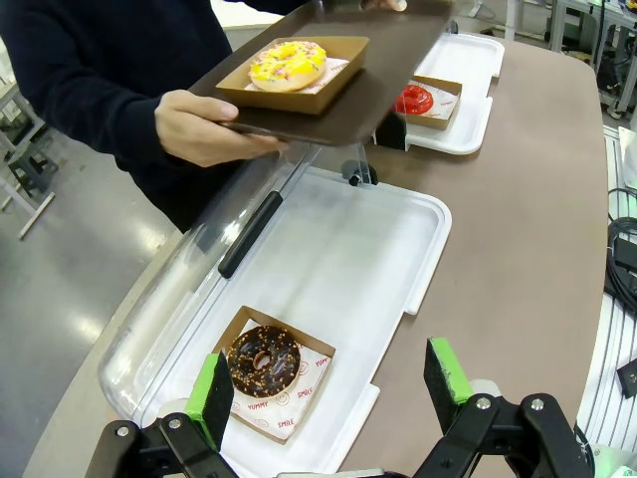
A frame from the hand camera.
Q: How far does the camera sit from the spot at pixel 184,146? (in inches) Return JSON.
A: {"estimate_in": 13.8}
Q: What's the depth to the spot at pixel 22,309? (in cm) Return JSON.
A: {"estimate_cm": 183.8}
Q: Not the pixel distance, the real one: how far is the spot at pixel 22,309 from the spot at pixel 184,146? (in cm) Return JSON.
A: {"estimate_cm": 245.1}
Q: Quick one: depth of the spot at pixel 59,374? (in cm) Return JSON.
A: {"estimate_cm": 152.1}
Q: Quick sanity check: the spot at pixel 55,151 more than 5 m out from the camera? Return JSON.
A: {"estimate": false}
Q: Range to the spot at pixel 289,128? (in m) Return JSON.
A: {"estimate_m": 0.341}
